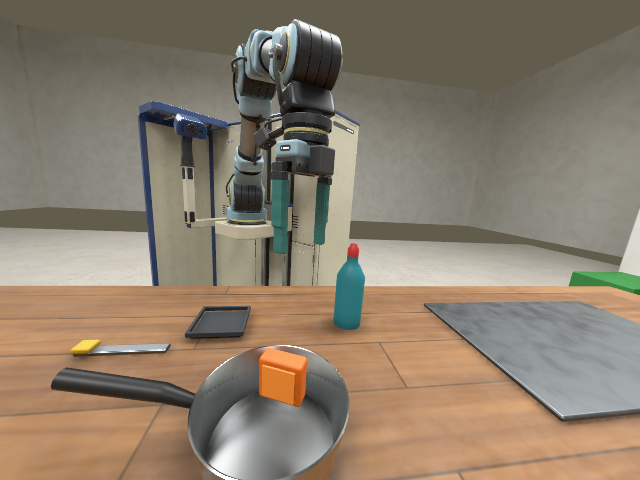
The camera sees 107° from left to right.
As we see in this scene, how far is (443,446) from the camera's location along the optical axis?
302 mm

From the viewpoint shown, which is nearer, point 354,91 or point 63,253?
point 63,253

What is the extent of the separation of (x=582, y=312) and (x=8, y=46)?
528.62 inches

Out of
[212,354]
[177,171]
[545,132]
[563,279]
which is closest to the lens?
[212,354]

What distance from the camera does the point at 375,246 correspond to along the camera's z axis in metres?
5.383

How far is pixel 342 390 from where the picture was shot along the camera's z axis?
0.300 metres

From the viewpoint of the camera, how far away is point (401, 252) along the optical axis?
16.295 feet

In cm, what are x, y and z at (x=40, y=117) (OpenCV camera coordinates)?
(-931.6, -408.3, 786.2)

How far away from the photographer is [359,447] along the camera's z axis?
0.965 ft

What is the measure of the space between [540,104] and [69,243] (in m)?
13.270

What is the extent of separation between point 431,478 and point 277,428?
0.613 ft

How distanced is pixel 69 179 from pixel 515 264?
13.466 metres

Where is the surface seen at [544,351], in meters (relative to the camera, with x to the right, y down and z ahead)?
(0.470, 0.233, 0.494)

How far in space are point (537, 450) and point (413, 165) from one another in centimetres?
1093.9

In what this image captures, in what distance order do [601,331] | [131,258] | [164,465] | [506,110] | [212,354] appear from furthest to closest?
[506,110] > [131,258] > [601,331] > [212,354] > [164,465]

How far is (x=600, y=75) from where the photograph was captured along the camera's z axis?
21.214 ft

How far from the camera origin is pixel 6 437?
281 mm

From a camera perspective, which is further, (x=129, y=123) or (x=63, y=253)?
(x=129, y=123)

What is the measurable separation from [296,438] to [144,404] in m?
0.222

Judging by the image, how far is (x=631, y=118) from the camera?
230.63 inches

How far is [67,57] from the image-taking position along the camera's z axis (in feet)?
25.048

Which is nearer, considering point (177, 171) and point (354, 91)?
point (177, 171)

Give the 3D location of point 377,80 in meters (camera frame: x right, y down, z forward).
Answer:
(2.220, -6.157, 9.106)
